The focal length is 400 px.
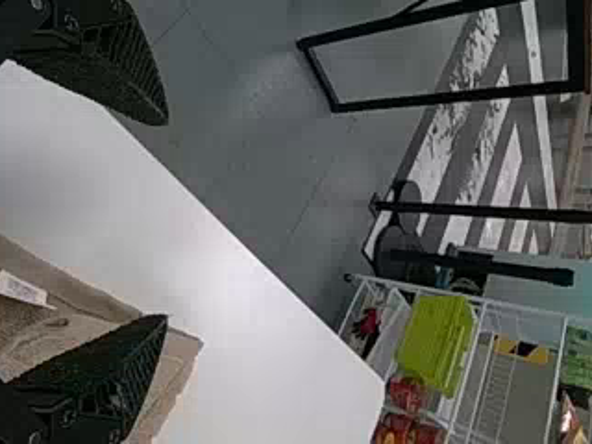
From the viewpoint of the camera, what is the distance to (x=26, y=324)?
232 millimetres

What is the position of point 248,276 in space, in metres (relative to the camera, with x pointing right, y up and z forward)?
(-0.041, -0.048, 0.355)

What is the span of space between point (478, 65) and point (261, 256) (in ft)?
8.45

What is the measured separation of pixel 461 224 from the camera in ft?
9.94

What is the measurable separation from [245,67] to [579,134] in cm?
826.9

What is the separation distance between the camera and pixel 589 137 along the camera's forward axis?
770.4 centimetres

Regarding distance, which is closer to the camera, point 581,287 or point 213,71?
point 213,71

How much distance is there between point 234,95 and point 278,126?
222mm

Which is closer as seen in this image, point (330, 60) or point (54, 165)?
point (54, 165)

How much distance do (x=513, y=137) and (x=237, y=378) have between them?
4459 mm

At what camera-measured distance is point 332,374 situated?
1.521ft

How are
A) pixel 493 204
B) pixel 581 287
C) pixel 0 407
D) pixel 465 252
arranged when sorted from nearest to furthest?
pixel 0 407 < pixel 581 287 < pixel 465 252 < pixel 493 204

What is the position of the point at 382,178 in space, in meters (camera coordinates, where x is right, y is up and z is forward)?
(0.458, 0.230, 2.096)

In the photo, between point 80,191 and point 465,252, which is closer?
point 80,191

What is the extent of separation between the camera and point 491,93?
129.0cm

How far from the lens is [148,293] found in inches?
11.30

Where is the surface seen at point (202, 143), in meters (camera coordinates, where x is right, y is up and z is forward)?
(-0.290, 0.246, 1.275)

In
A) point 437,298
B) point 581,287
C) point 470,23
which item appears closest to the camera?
point 437,298

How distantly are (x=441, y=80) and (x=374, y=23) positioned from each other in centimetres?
144.1

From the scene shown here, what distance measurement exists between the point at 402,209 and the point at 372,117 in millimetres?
486

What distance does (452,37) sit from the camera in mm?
2626

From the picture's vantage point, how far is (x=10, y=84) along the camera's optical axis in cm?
21.9

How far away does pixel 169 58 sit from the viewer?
3.844 ft
